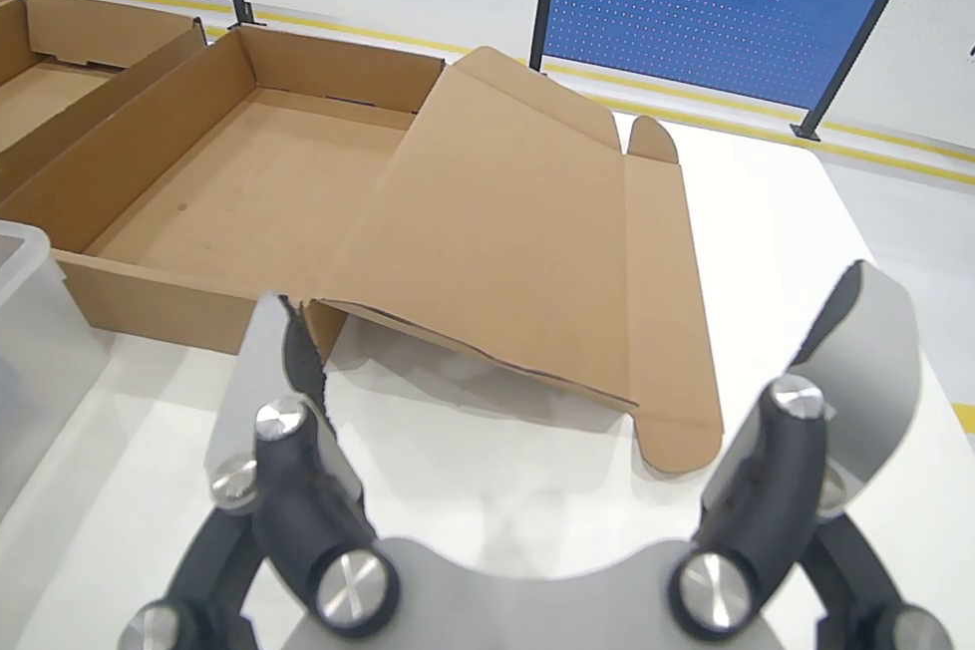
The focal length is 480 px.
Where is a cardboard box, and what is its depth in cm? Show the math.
Pixel: (492, 224)
Opposite edges: (87, 134), (700, 291)
Size in the image = √((700 − 87)² + (291 − 134)²) = 633 px
Actual size ≈ 48.1 cm
Depth = focal length × actual size ÷ size in the image = 480 × 48.1 ÷ 633 = 36.5 cm
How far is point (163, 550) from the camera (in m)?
0.222
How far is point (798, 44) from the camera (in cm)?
224.1
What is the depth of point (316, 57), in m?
0.477
